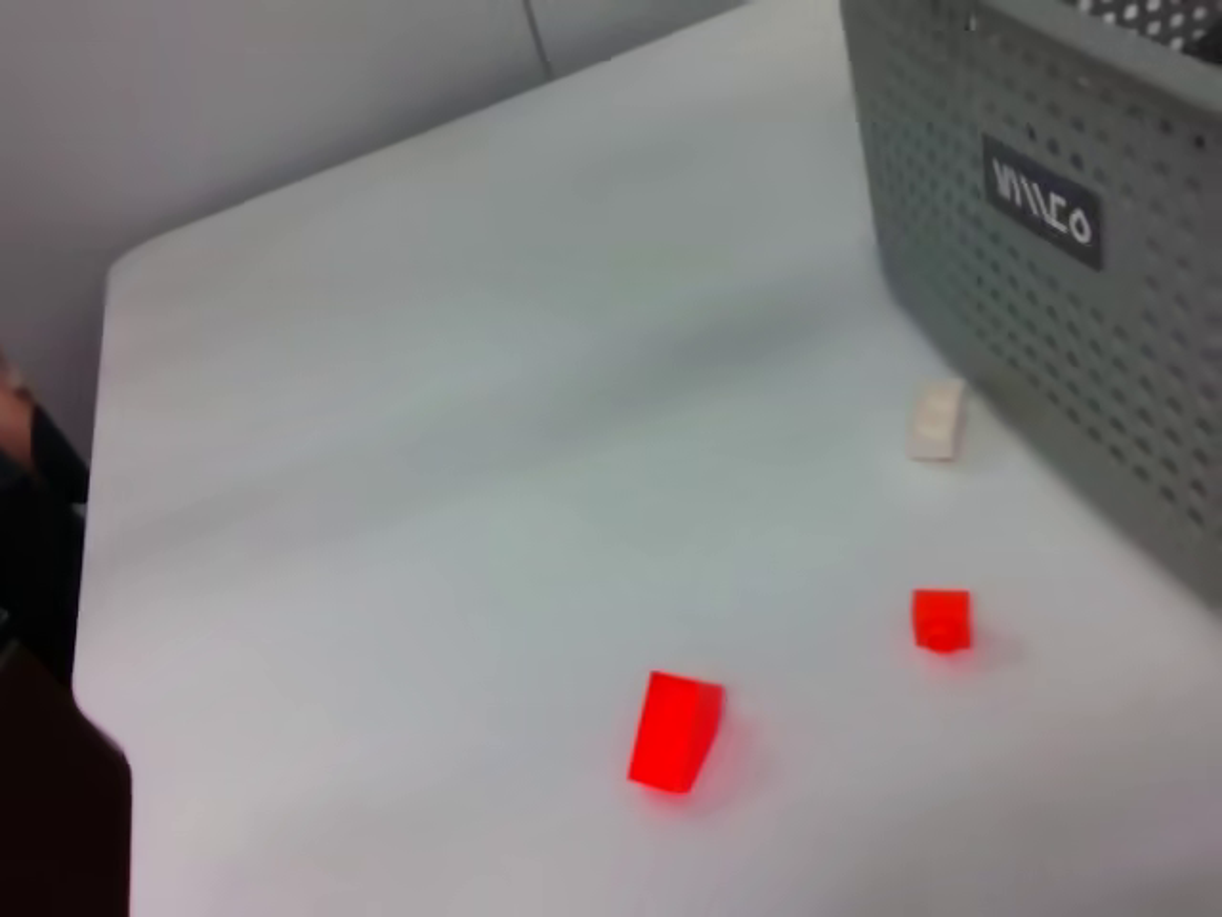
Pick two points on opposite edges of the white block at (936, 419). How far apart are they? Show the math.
Actual size ~ 1.6 cm
Opposite edges: (912, 416), (962, 423)
Apparent size = sqrt((962 - 912)**2 + (423 - 416)**2) = 50 px
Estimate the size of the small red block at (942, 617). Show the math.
Actual size ~ 1.8 cm
Opposite edges: (942, 591), (942, 652)
Apparent size = 652 - 591 = 61 px
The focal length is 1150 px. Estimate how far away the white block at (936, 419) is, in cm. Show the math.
Depth = focal length * actual size / apparent size = 1150 * 1.6 / 50 = 36.8 cm
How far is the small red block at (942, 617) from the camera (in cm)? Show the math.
Depth = focal length * actual size / apparent size = 1150 * 1.8 / 61 = 33.9 cm
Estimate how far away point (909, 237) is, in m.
0.416
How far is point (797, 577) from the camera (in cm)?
37.5
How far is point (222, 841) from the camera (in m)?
0.361
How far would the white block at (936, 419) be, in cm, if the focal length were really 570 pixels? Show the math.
Depth = focal length * actual size / apparent size = 570 * 1.6 / 50 = 18.2 cm
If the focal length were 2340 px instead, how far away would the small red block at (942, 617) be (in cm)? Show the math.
Depth = focal length * actual size / apparent size = 2340 * 1.8 / 61 = 69.0 cm
